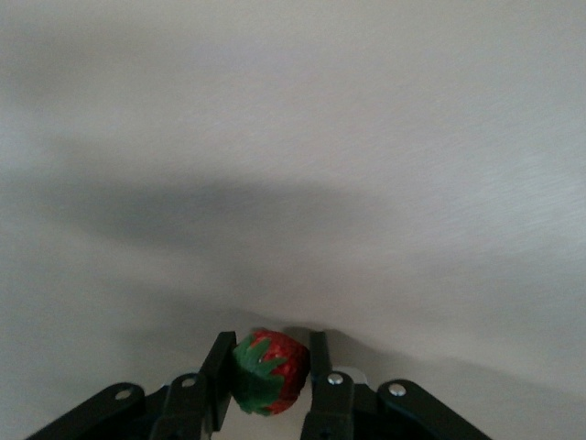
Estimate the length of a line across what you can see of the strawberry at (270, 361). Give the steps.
Physical size: about 3.0 cm
Opposite edges: (268, 415), (272, 331)
Size in pixels = sqrt((272 - 268)^2 + (415 - 331)^2) = 84 px
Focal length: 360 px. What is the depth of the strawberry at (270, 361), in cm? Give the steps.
Depth = focal length * physical size / size in pixels = 360 * 3.0 / 84 = 12.9 cm
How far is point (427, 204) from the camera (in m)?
0.142
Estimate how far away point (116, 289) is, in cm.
17.7
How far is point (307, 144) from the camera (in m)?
0.151
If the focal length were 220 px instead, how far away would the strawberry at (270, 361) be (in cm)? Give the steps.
Depth = focal length * physical size / size in pixels = 220 * 3.0 / 84 = 7.9 cm
